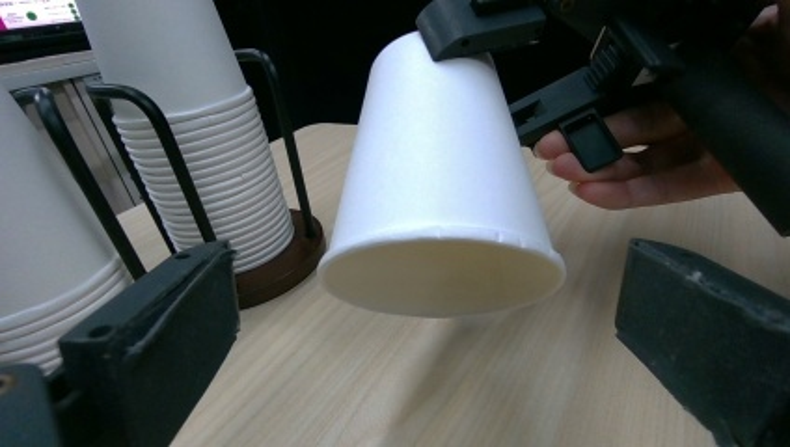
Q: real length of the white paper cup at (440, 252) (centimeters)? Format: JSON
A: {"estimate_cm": 9.2}
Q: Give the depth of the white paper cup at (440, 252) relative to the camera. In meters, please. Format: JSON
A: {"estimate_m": 0.107}
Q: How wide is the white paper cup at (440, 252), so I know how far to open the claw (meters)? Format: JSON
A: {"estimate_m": 0.059}
